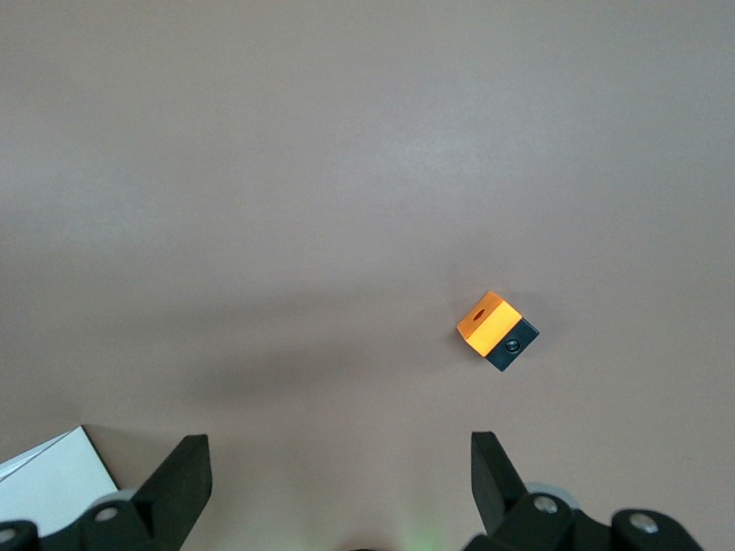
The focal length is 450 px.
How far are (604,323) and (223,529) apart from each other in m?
0.664

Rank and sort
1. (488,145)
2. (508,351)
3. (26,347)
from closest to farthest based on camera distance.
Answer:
(508,351), (488,145), (26,347)

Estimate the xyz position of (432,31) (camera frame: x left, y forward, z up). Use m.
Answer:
(-0.082, 0.581, 0.324)

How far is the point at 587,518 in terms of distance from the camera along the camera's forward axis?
10.4 cm

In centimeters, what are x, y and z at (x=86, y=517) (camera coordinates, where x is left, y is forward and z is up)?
(6.7, 10.4, -5.7)

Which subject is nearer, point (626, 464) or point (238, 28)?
point (238, 28)

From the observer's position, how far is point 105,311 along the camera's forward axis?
648 mm

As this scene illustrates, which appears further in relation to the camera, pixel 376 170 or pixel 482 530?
pixel 482 530

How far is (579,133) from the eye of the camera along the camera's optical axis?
1.957 feet

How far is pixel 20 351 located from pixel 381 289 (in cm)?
55.0

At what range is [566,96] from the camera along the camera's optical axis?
1.935ft

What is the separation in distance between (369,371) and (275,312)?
0.531 ft

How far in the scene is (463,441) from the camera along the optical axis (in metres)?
0.667

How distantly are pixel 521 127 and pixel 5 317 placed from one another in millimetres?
792

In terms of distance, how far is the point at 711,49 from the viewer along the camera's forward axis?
57.7 centimetres

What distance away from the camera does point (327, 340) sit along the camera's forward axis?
25.51 inches

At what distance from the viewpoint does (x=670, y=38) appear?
57.6 centimetres
